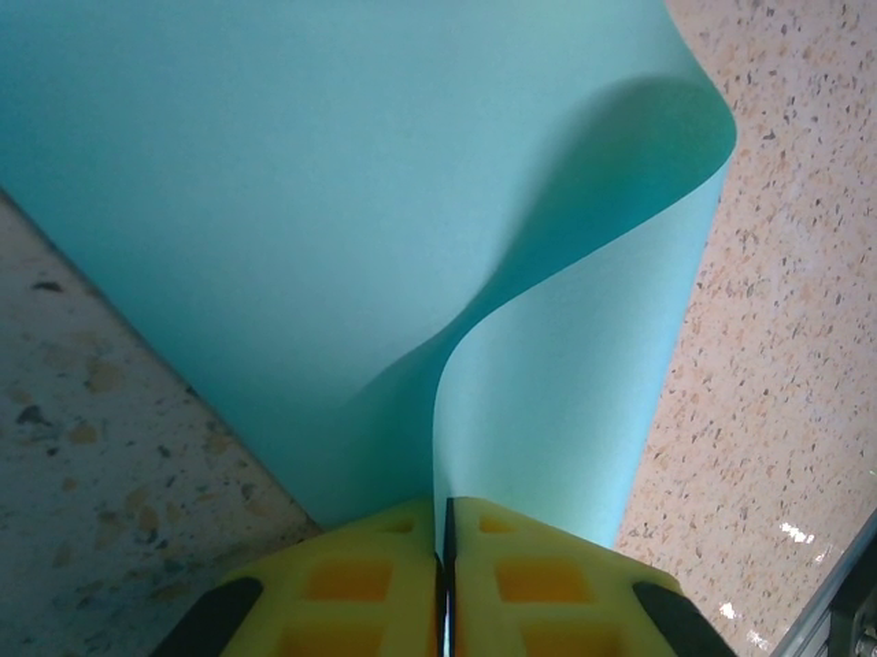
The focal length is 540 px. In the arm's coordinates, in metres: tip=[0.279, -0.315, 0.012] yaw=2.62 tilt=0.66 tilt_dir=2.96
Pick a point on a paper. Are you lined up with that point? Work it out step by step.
Paper: pixel (406, 226)
Spot straight below the gripper: (441, 519)
Offset right in the picture ≈ -0.006 m
Offset up in the picture ≈ 0.051 m
Picture right, in the arm's axes = (cos(yaw), sin(yaw)) = (cos(2.62), sin(2.62)) = (-0.867, 0.498)
Picture up, in the arm's axes = (-sin(yaw), cos(yaw)) = (-0.498, -0.867)
Move = offset right · picture right + offset up · picture up = -0.006 · (-0.867, 0.498) + 0.051 · (-0.498, -0.867) = (-0.020, -0.047) m
Target = tip + move = (0.279, -0.315) + (-0.020, -0.047) = (0.259, -0.362) m
Length of the move = √((-0.020)² + (-0.047)²) = 0.051 m
Lined up (within 0.02 m)? 0.051 ≥ 0.02, so no
